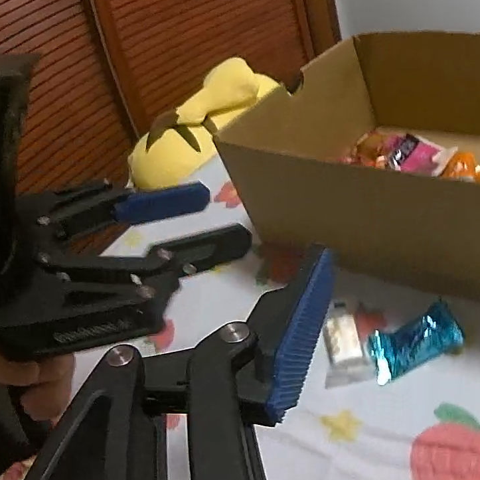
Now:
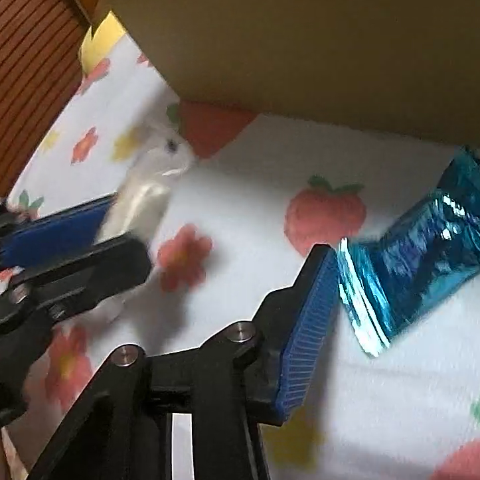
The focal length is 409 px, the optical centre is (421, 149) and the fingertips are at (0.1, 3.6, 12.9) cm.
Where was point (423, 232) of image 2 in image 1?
[415, 331]
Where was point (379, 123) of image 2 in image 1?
[395, 277]
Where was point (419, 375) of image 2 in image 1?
[406, 395]
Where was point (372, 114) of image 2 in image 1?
[391, 273]
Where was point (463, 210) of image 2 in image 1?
[435, 324]
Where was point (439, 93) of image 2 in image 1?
[427, 268]
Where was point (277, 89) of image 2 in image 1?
[330, 244]
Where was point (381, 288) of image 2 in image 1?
[392, 354]
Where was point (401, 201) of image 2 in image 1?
[406, 317]
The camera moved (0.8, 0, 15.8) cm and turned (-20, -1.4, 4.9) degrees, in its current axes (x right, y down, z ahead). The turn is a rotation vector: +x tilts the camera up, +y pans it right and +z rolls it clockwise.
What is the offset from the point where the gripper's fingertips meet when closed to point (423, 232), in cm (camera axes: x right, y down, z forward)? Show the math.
In image 1: (415, 331)
Lens distortion: too large to triangulate
Depth ≈ 12.4 cm
Right of the camera = (x − centre x) × depth / focal length = (423 − 421) × 12.4 / 409 = 0.1 cm
Down from the camera = (y − centre y) × depth / focal length = (232 − 149) × 12.4 / 409 = 2.5 cm
From the fingertips = (right, down, depth) − fingertips = (0.1, 2.5, 12.4) − (0.1, 3.6, 12.9) = (0.0, -1.1, -0.5) cm
Would the fingertips close on that exact spot? maybe
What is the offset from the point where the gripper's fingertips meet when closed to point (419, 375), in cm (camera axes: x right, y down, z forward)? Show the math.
In image 1: (406, 395)
Lens distortion: too large to triangulate
Depth ≈ 11.3 cm
Right of the camera ≈ 0.0 cm
Down from the camera ≈ 7.0 cm
From the fingertips = (right, down, depth) − fingertips = (0.0, 7.0, 11.3) − (0.1, 3.6, 12.9) = (-0.1, 3.4, -1.6) cm
Would the fingertips close on that exact spot? no
